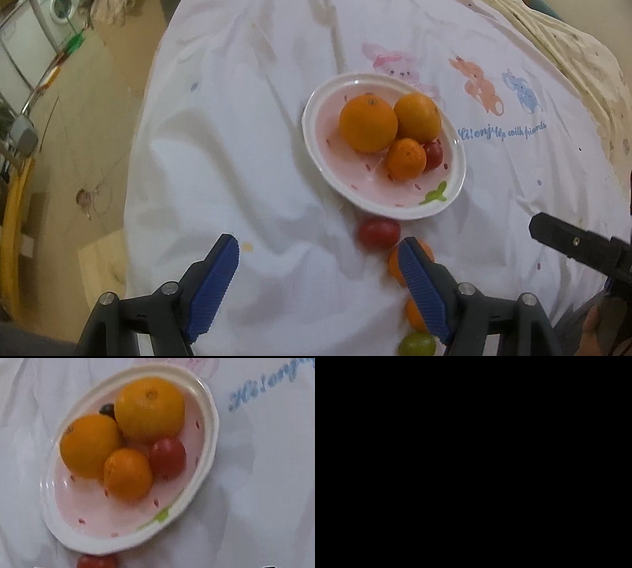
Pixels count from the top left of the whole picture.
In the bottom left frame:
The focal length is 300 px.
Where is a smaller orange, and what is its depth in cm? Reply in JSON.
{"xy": [127, 474], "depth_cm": 24.0}
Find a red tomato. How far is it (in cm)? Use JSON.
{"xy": [167, 457], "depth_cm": 23.9}
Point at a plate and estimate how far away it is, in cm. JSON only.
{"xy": [88, 527], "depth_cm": 27.1}
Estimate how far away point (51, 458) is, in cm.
31.7
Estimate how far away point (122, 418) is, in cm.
24.9
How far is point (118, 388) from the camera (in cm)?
31.2
